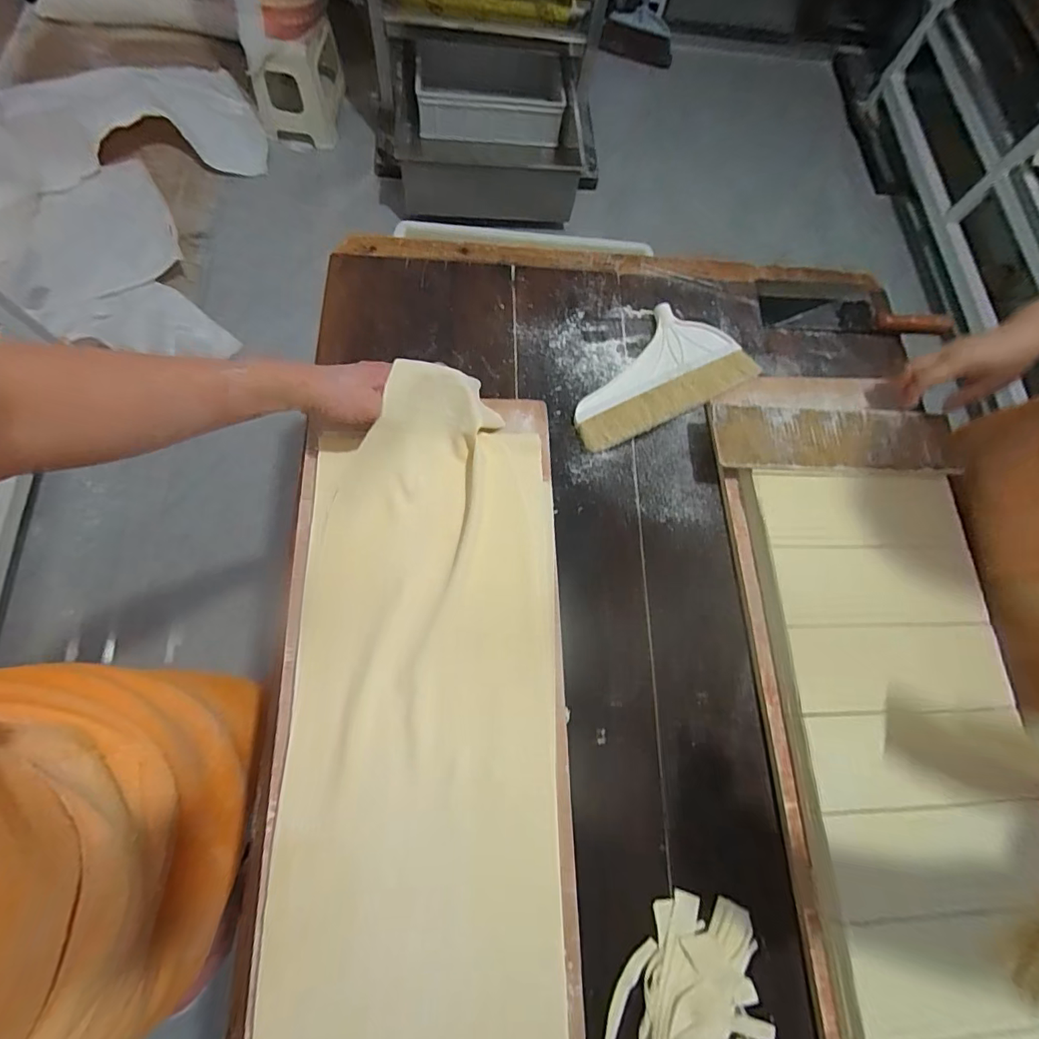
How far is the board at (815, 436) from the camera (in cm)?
63.5
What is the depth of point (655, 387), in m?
0.663
